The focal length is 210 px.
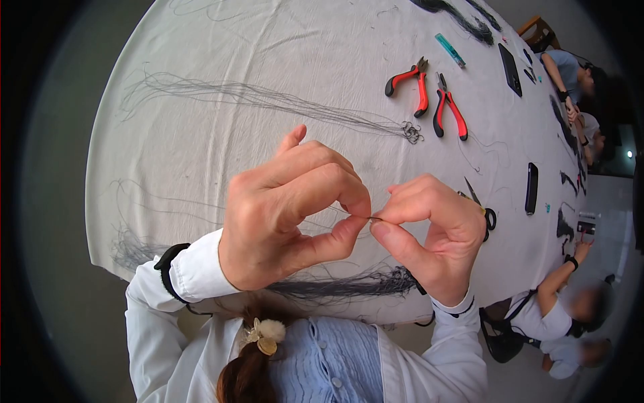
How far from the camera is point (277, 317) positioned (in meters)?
0.26

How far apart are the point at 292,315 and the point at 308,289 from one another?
52 mm

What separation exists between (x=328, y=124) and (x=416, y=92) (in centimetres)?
15.4

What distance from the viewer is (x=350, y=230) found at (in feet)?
0.39

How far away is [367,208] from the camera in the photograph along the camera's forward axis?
0.12 meters

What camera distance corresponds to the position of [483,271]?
1.129 ft

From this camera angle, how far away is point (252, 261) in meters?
0.10

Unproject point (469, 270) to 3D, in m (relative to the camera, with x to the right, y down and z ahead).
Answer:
(0.098, 0.049, 0.123)

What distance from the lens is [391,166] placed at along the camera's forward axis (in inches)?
10.69

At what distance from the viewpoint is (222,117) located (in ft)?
0.71

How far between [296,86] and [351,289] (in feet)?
0.93

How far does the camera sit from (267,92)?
0.23 m

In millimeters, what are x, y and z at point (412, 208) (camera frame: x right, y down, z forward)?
(45, 3, 116)

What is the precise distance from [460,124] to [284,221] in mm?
337

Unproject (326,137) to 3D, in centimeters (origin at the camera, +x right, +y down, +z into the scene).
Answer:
(-1.2, -8.2, 24.8)

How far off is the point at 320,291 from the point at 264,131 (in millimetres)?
222

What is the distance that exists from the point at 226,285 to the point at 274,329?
0.285 feet

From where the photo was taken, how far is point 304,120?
239mm
